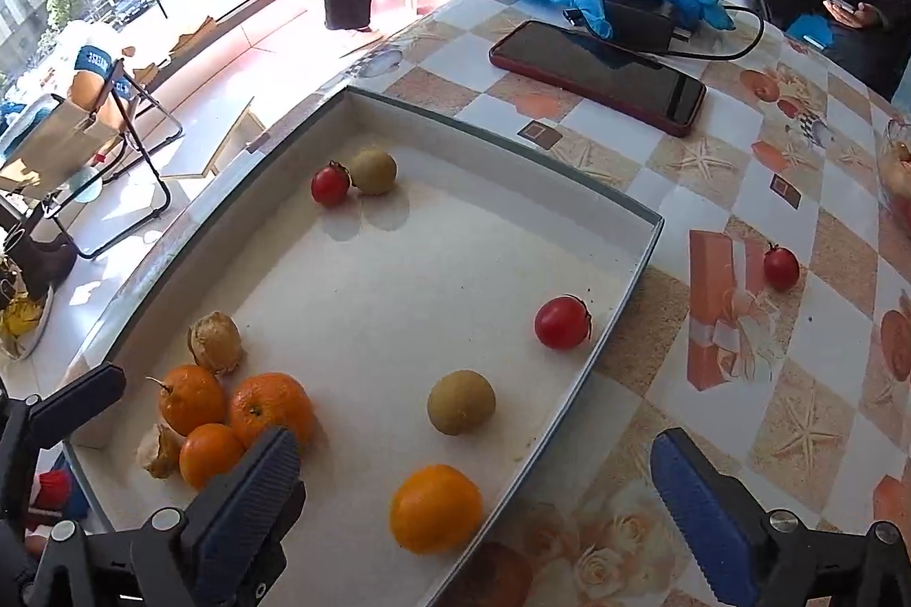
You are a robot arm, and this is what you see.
From this photo, how wide is the yellow-brown round fruit at [463, 397]? [inches]
=> 1.1 inches
What depth would a depth sensor at the camera report for the yellow-brown round fruit at [463, 397]? [inches]
=> 6.5 inches
how far away is the yellow-brown round fruit at [463, 397] from the shallow white tray at [371, 298]
[inches]
=> 3.0 inches
Range to the shallow white tray at [371, 298]? [inches]
=> 8.2 inches
